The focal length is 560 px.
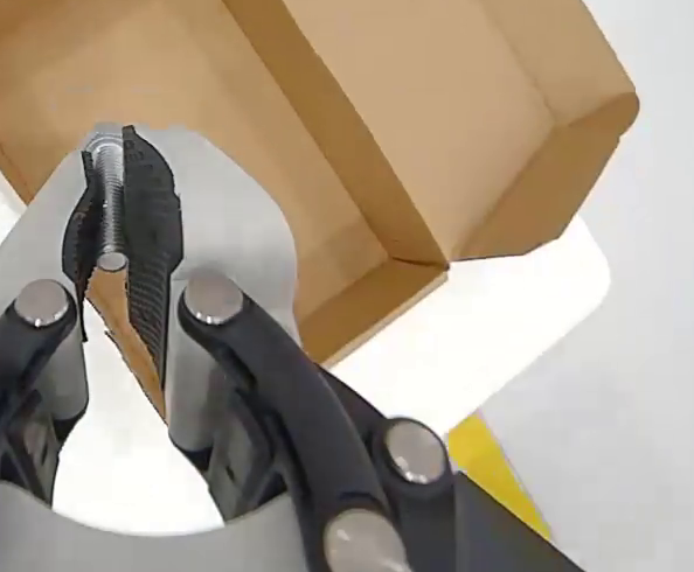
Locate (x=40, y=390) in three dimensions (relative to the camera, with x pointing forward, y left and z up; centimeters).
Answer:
(7.7, 4.4, -1.7)

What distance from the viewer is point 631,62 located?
1.410 metres

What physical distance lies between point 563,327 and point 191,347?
508mm

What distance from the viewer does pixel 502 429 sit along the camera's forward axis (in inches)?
58.55

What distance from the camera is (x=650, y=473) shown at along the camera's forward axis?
164.3cm

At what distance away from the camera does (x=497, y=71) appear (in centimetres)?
49.7

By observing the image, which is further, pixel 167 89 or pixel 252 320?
pixel 167 89

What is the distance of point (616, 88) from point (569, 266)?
158mm

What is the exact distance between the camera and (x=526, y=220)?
0.437m

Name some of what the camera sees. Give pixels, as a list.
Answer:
- threaded bolt (108, 194)

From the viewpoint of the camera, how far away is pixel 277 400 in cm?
7.8

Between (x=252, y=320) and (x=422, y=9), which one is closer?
(x=252, y=320)

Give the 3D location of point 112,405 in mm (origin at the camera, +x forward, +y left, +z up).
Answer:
(412, 174, -94)

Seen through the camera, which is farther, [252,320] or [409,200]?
[409,200]

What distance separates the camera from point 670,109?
1471 millimetres

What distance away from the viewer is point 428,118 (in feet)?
1.401

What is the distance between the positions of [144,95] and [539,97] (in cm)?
34.5

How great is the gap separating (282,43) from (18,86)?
0.640 ft
